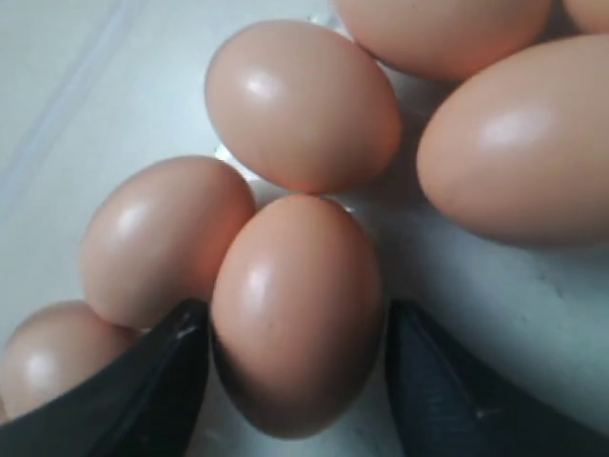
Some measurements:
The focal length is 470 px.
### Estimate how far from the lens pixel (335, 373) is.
9.6 centimetres.

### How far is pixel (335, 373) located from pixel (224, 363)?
2.5 centimetres.

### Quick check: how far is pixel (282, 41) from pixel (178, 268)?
6.1 centimetres.

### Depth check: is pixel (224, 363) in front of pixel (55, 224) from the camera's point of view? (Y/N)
Y.

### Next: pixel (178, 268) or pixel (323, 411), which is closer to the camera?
Pixel (323, 411).

